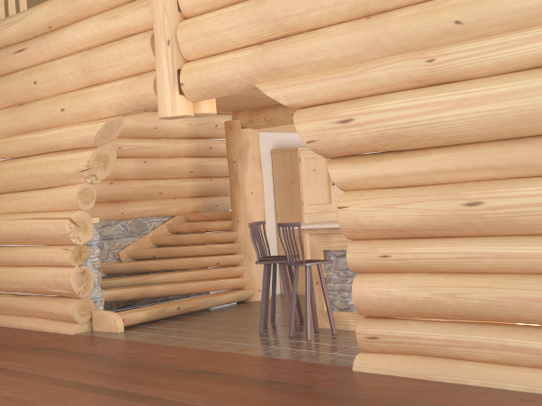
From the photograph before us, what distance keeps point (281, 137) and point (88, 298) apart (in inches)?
187

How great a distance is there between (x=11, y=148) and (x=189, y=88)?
12.6 ft

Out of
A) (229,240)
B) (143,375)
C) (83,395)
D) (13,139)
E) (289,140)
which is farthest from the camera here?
(289,140)

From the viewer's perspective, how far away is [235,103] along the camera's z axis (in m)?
11.7

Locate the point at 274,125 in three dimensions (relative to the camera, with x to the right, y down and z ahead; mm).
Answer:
(44, -1204, 12458)

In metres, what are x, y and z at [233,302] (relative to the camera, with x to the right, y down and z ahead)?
(-0.59, 1.58, 12.64)

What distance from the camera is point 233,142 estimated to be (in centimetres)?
1279

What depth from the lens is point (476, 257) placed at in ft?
21.6

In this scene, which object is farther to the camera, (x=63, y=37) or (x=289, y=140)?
(x=289, y=140)

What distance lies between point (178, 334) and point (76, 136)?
2843mm

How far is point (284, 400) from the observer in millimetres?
6376

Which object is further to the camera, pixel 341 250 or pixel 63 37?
pixel 63 37

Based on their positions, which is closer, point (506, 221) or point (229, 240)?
point (506, 221)

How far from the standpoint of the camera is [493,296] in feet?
21.2

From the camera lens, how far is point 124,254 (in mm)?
12611

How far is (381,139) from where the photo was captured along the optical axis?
7.11 meters

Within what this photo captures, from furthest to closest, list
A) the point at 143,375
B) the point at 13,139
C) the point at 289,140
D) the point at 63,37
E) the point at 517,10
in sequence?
the point at 289,140 → the point at 13,139 → the point at 63,37 → the point at 143,375 → the point at 517,10

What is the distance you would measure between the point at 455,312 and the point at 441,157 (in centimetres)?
130

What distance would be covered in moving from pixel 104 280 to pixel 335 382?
5.65 m

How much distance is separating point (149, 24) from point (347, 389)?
4.91 metres

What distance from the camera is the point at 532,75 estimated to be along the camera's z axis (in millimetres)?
6249

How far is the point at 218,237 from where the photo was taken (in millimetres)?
12858

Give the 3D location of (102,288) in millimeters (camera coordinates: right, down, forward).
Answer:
(-2482, 1260, 11592)
